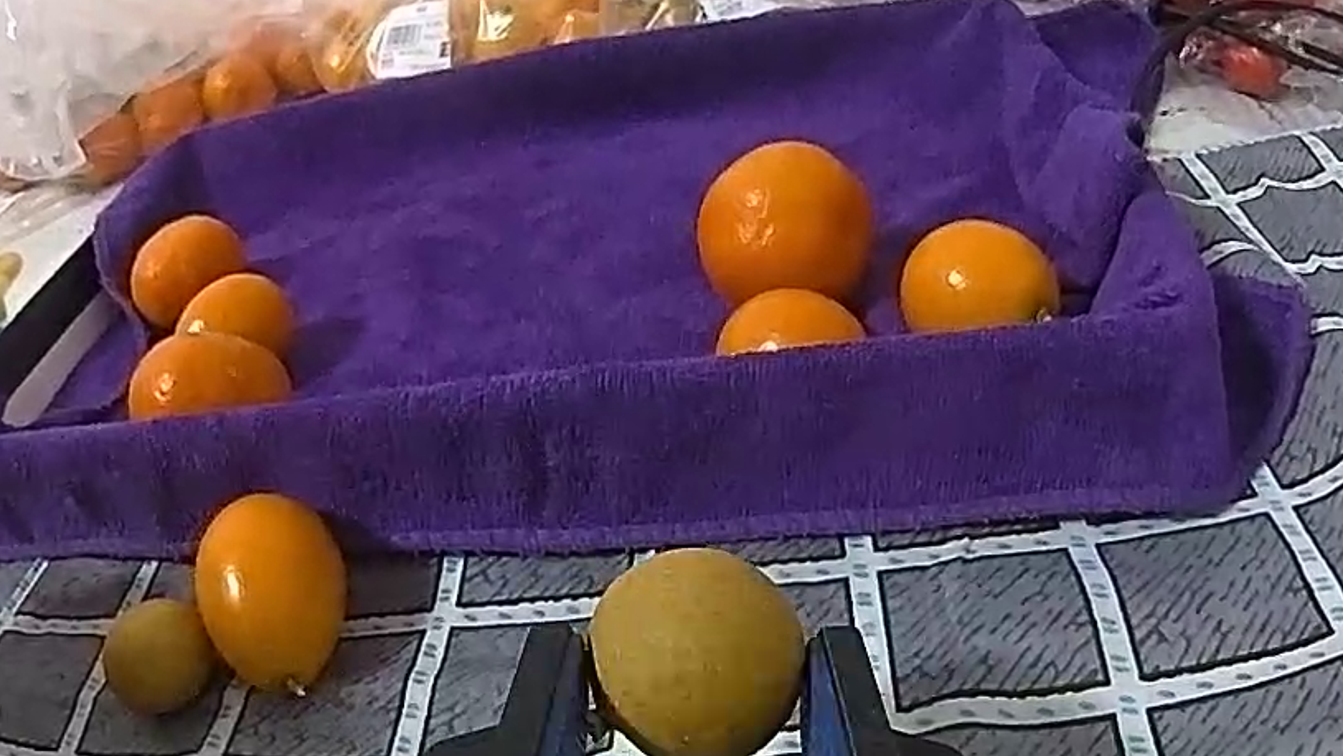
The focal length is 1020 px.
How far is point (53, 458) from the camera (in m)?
0.209
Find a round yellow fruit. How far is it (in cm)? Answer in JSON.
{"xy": [697, 657], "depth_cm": 10.8}
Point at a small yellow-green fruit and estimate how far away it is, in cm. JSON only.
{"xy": [160, 654], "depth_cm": 17.9}
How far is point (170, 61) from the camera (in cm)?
44.8
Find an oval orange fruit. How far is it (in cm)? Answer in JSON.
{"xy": [268, 591], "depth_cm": 17.7}
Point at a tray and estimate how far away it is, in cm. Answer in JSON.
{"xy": [611, 464], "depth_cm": 19.2}
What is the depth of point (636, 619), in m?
0.112
